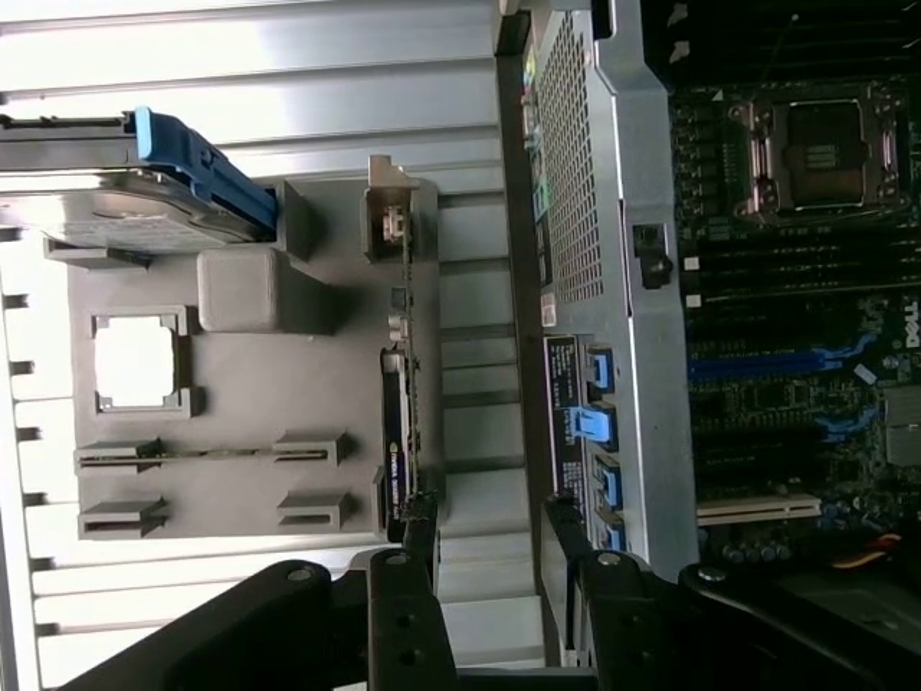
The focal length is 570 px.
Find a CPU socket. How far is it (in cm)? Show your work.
Location: (823, 154)
Endpoints: (748, 161), (897, 146)
Apparent span = √((897 - 748)² + (161 - 146)²) = 150 px
Actual span ≈ 8.6 cm
Depth = focal length · actual span / apparent span = 570 · 8.6 / 150 = 32.7 cm
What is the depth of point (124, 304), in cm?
33.1
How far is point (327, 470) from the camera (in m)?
0.34
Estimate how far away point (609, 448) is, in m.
0.20
